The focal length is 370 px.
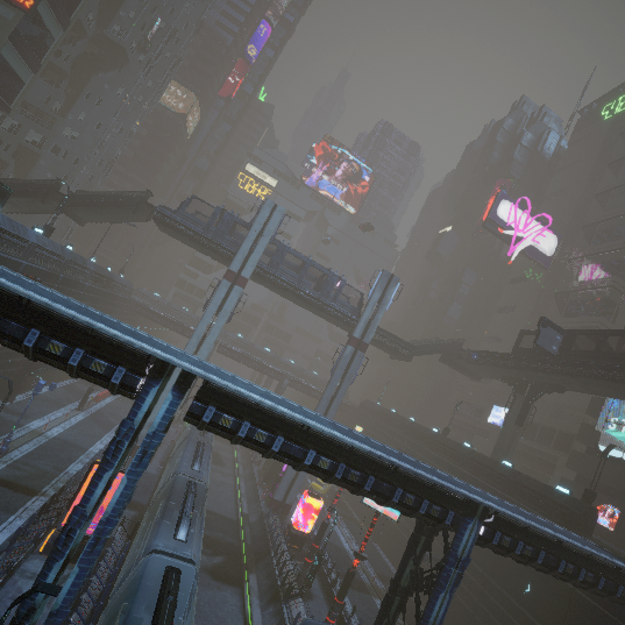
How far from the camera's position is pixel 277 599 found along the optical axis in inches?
916

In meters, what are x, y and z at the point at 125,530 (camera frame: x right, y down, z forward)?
(-11.12, 13.07, 22.24)

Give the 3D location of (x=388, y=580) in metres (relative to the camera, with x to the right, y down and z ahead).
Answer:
(6.98, 24.63, 32.57)

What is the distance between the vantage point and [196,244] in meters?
38.7

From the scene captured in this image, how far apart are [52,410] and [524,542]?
130 feet

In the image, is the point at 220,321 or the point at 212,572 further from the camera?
the point at 220,321

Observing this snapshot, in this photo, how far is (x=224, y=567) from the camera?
25.7 metres

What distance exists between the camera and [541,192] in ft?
257

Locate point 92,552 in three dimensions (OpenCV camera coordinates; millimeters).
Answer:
(-6991, 7699, 11926)

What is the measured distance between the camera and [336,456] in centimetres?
1411

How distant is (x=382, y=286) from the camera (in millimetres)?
39820

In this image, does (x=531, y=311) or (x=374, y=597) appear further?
(x=531, y=311)

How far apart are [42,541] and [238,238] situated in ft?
103

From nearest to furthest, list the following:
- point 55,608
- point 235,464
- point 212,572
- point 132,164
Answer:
point 55,608 < point 212,572 < point 235,464 < point 132,164

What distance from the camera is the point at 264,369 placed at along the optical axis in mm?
63033

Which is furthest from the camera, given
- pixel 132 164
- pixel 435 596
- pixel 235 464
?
pixel 132 164

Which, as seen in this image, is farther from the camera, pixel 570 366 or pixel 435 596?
pixel 570 366

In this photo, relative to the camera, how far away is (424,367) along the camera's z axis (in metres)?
77.3

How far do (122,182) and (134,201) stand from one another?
54.2 metres

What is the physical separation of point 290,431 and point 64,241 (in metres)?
62.6

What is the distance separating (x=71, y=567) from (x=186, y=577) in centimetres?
825

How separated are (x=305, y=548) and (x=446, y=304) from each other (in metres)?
59.0

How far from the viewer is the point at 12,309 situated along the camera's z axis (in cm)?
1177
